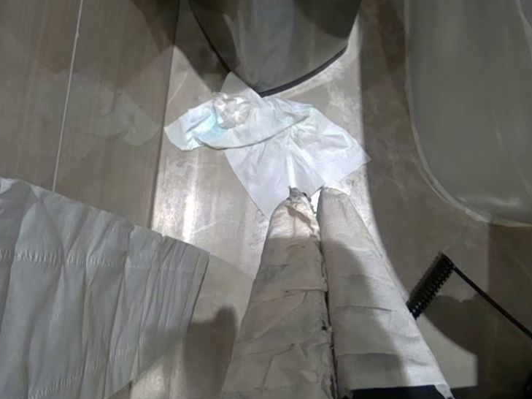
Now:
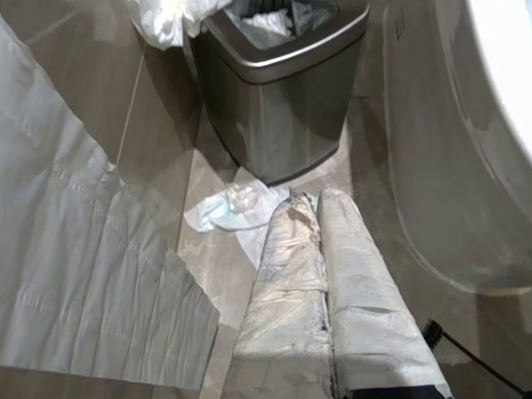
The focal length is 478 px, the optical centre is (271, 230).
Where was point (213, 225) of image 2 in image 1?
[199, 142]
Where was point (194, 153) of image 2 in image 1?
[173, 53]
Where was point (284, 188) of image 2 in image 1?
[282, 99]
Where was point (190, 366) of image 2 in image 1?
[172, 326]
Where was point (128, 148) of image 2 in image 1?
[85, 56]
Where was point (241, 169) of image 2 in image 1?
[230, 75]
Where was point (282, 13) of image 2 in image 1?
out of view
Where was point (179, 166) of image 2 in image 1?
[155, 69]
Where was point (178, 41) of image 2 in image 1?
out of view
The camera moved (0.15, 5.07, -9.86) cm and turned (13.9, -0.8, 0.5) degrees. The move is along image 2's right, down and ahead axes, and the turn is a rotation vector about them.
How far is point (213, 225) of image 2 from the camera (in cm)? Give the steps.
In image 1: (199, 142)
Lens distortion: small
Corrected for the turn = (199, 142) rotated by (-13.9, 0.8, -0.5) degrees = (207, 260)
Parallax in y = 260 - 225 = 35 px
Pixels from centre = 260 - 230 = 30 px
Depth = (focal length · move down - pixels from centre · move ahead) / parallax = (478 · 5.07 - 30 · (-9.86)) / 35 = (2423.46 - (-295.8)) / 35 = 2719.26 / 35 = 77.7 cm
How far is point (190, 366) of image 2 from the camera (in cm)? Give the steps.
In image 1: (172, 326)
Lens distortion: small
Corrected for the turn = (172, 326) rotated by (-13.9, 0.8, -0.5) degrees = (172, 456)
Parallax in y = 456 - 366 = 90 px
Pixels from centre = 456 - 230 = 226 px
Depth = (focal length · move down - pixels from centre · move ahead) / parallax = (478 · 5.07 - 226 · (-9.86)) / 90 = (2423.46 - (-2228.36)) / 90 = 4651.82 / 90 = 51.7 cm
